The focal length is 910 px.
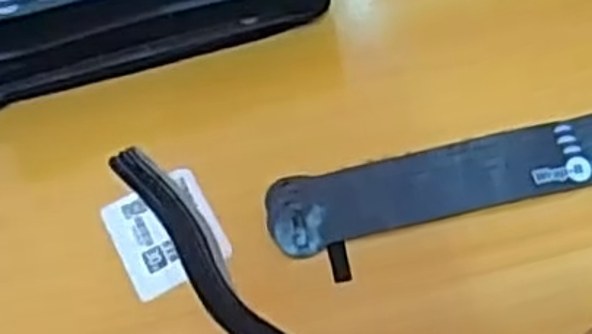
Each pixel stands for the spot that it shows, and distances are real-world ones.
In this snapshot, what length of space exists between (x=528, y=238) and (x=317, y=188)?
111 mm

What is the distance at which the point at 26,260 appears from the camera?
1.585 feet

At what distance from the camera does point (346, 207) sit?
47.2cm

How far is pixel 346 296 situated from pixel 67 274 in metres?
0.14

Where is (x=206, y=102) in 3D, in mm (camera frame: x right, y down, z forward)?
(-52, -39, 560)

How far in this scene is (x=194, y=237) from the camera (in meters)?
0.33

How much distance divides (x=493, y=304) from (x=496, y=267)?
20mm

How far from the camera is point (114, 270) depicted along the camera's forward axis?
48.6cm

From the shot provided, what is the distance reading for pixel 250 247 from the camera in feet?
1.55

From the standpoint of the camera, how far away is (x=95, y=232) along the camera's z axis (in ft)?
1.62

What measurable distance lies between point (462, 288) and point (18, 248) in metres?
0.22

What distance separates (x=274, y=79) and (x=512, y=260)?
19.8cm

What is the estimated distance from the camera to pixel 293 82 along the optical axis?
57.0 cm

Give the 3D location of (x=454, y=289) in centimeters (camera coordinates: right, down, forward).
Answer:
(7.8, 6.0, 44.6)

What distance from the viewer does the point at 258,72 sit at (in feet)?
1.87

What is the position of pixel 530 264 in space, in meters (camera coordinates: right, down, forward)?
(0.116, 0.049, 0.447)

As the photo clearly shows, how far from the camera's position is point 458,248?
0.46 metres

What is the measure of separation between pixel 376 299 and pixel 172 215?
14.4 cm
